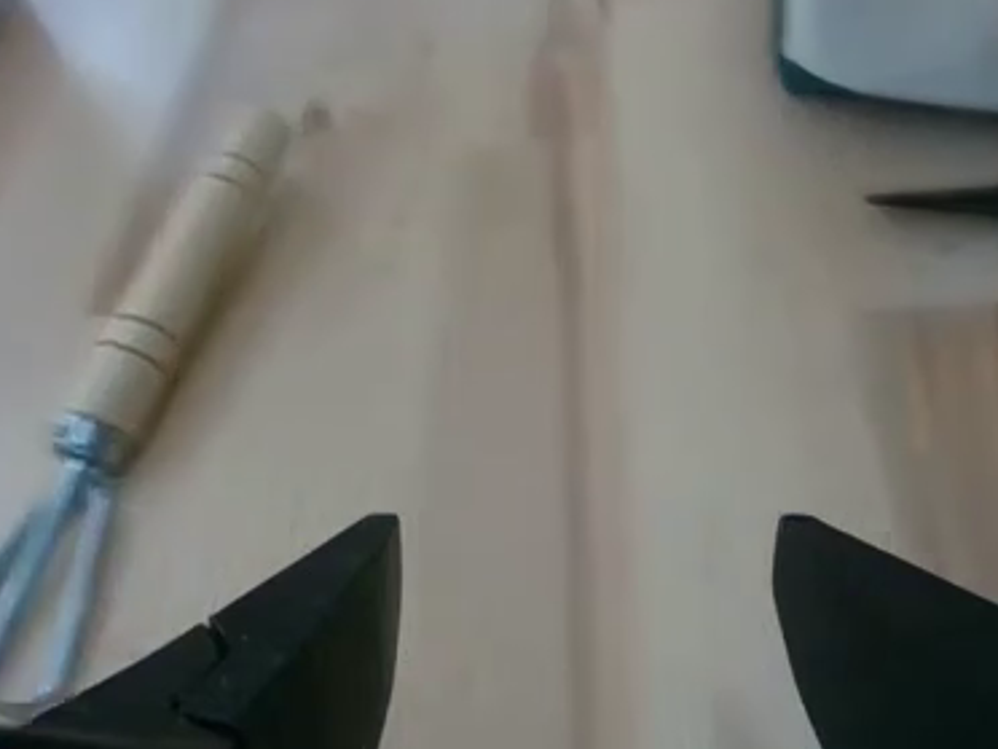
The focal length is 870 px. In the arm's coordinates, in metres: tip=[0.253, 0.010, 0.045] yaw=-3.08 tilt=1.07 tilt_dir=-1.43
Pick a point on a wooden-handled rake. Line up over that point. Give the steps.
Wooden-handled rake: pixel (156, 369)
Going straight down, the gripper lands at: (616, 689)
Offset right in the picture ≈ -0.092 m
Offset up in the picture ≈ 0.070 m
Picture right, in the arm's axes = (cos(yaw), sin(yaw)) = (cos(-3.08), sin(-3.08)) = (-0.998, -0.062)
Picture up, in the arm's axes = (-sin(yaw), cos(yaw)) = (0.062, -0.998)
Move = offset right × picture right + offset up × picture up = -0.092 × (-0.998, -0.062) + 0.070 × (0.062, -0.998) = (0.096, -0.064) m
Target = tip + move = (0.253, 0.010) + (0.096, -0.064) = (0.349, -0.054) m
Length of the move = √(0.096² + (-0.064)²) = 0.115 m
Lined up to begin with (within 0.02 m)? 0.115 ≥ 0.02, so no
